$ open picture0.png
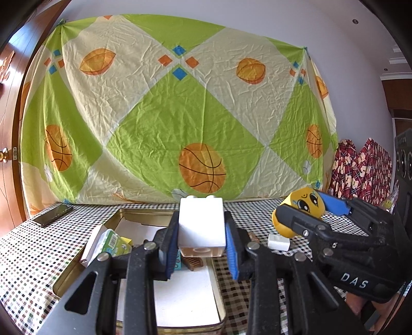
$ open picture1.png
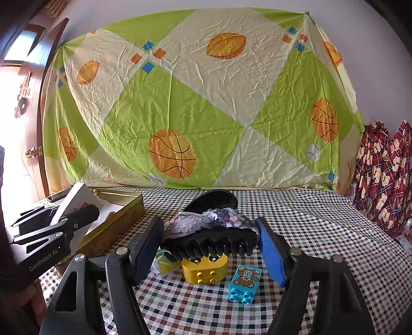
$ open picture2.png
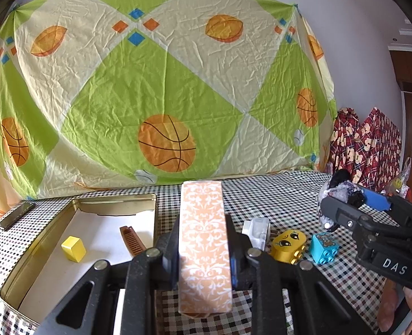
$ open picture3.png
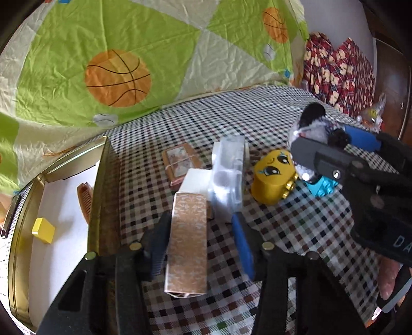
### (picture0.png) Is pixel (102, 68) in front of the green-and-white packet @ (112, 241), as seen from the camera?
Nope.

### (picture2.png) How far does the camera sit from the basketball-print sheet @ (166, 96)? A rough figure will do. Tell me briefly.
Roughly 16 in from the viewpoint.

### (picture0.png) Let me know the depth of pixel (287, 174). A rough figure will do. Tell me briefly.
It's about 23 in away.

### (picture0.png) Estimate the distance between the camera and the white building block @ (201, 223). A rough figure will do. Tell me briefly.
Estimated at 4 in.

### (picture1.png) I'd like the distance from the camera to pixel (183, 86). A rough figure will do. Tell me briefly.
It's 17 in away.

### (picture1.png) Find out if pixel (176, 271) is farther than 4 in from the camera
Yep.

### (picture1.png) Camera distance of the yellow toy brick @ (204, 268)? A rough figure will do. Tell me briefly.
I'd estimate 7 in.

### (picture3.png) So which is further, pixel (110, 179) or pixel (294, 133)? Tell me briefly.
Pixel (110, 179) sits farther back.

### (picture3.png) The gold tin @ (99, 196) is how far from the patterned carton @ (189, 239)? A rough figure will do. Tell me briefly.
4 in

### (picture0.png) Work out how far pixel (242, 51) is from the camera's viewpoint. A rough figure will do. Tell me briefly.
It's 18 in away.

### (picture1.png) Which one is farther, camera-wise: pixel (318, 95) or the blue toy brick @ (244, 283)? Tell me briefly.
Pixel (318, 95), I'd say.

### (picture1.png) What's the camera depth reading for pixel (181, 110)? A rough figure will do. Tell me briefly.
Looks like 18 in.

